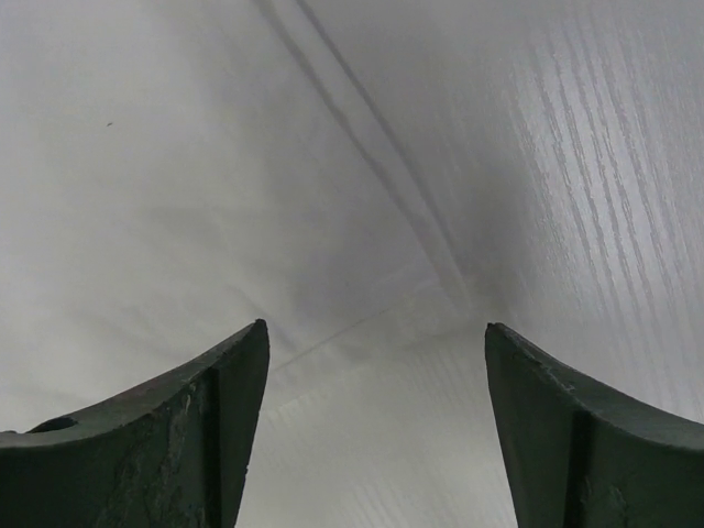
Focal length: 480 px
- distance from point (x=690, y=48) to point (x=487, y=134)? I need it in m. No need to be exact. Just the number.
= 0.06
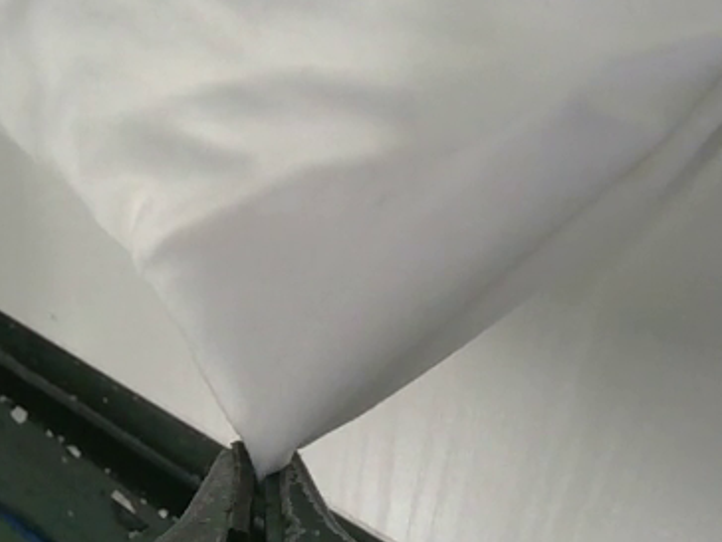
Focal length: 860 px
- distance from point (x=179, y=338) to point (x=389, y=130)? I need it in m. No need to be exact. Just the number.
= 0.11
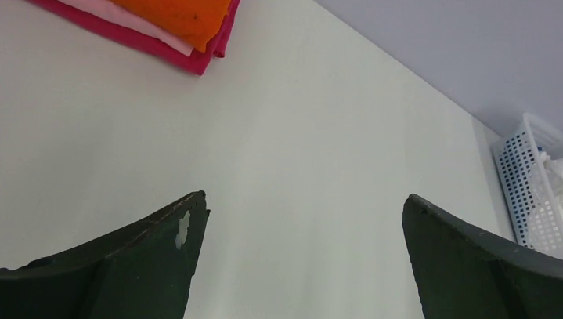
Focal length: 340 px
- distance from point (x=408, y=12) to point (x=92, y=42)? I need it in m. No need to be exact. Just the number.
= 0.52
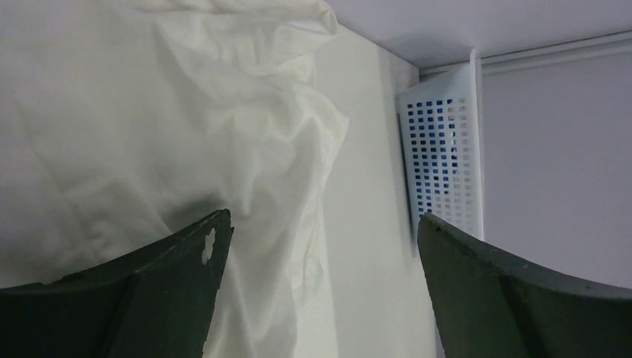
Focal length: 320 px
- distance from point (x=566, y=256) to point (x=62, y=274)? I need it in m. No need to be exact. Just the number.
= 0.77
